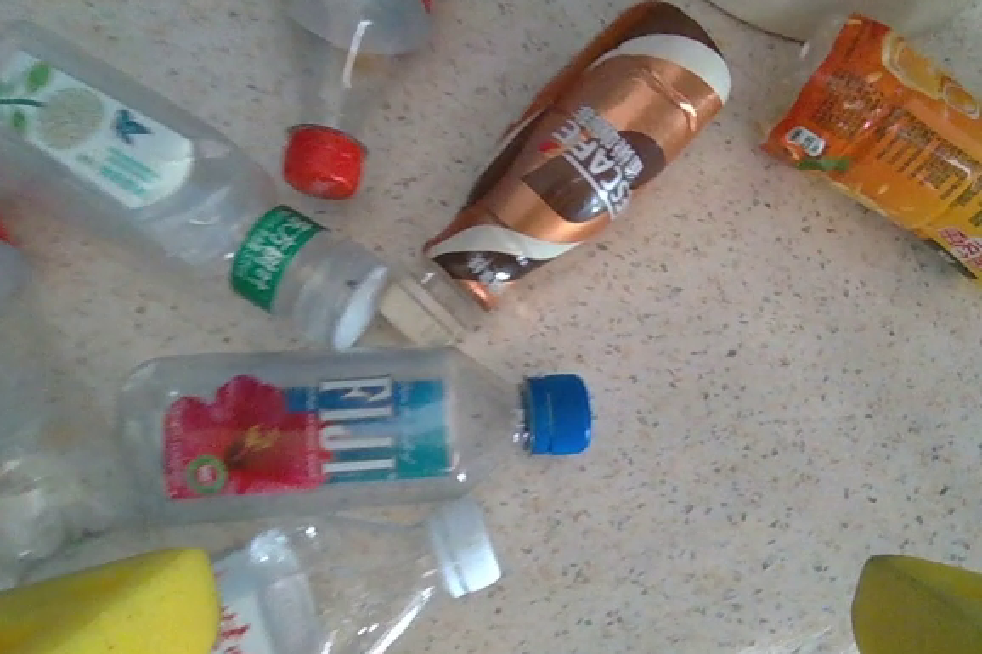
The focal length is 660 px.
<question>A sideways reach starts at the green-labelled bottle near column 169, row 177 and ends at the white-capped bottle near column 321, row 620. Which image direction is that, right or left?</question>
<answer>right</answer>
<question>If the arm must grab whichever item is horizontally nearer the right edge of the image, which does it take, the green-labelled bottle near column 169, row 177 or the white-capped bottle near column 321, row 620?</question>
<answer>the white-capped bottle</answer>
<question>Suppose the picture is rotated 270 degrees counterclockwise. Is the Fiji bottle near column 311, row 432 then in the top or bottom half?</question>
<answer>top</answer>
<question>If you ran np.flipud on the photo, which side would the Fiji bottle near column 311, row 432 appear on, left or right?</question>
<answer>left</answer>
